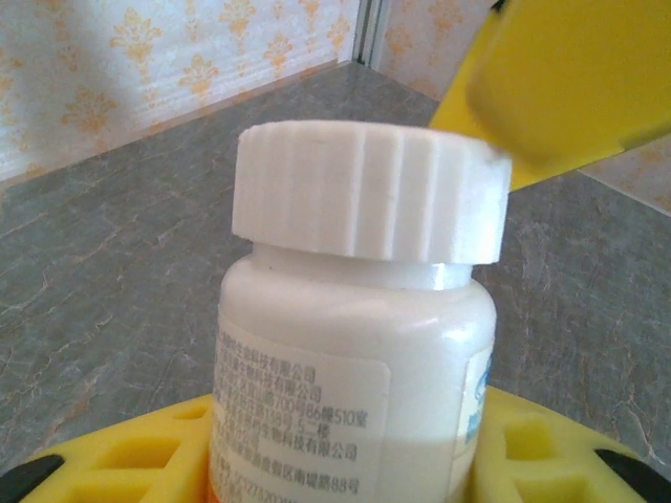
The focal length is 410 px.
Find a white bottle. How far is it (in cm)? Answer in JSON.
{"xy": [356, 346], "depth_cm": 5.3}
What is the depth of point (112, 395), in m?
0.277
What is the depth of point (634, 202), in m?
0.516
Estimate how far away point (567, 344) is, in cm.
35.3
